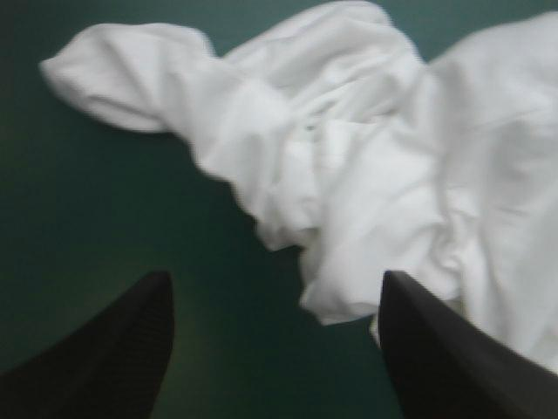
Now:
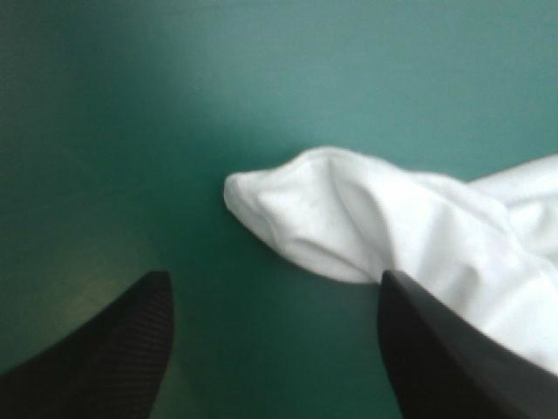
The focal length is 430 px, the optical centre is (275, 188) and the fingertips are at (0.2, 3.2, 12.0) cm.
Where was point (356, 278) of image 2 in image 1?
[151, 126]
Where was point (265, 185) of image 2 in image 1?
[59, 61]
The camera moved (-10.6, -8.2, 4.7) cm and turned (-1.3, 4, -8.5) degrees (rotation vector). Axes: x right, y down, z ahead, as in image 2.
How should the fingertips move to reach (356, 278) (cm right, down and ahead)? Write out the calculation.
In image 1: (151, 126)
Lens distortion: small
Without the rotation = (151, 126) rotated by (1.3, -4, 8.5) degrees = (129, 94)
Disparity in x = 129 - 356 = -227 px
Pixels from centre = 129 - 275 = -146 px
Depth = (focal length * move right - pixels from centre * move ahead) / disparity = (430 * (-10.6) - (-146) * 4.7) / (-227) = (-4558 - (-686.2)) / (-227) = -3871.8 / (-227) = 17.1 cm
Right of the camera = (x - centre x) * depth / focal length = (356 - 275) * 17.1 / 430 = 3.2 cm
Down from the camera = (y - centre y) * depth / focal length = (278 - 188) * 17.1 / 430 = 3.6 cm
From the fingertips = (right, down, depth) - fingertips = (3.2, 3.6, 17.1) - (0.2, 3.2, 12.0) = (3.0, 0.4, 5.1) cm
Between the fingers? no
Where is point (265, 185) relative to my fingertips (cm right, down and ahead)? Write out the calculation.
In image 1: (59, 61)
Lens distortion: small
Without the rotation = (59, 61) rotated by (1.3, -4, 8.5) degrees = (41, 11)
Disparity in x = 41 - 265 = -224 px
Pixels from centre = 41 - 275 = -234 px
Depth = (focal length * move right - pixels from centre * move ahead) / disparity = (430 * (-10.6) - (-234) * 4.7) / (-224) = (-4558 - (-1099.8)) / (-224) = -3458.2 / (-224) = 15.4 cm
Right of the camera = (x - centre x) * depth / focal length = (265 - 275) * 15.4 / 430 = -0.4 cm
Down from the camera = (y - centre y) * depth / focal length = (185 - 188) * 15.4 / 430 = -0.1 cm
From the fingertips = (right, down, depth) - fingertips = (-0.4, -0.1, 15.4) - (0.2, 3.2, 12.0) = (-0.6, -3.3, 3.4) cm
Between the fingers? no
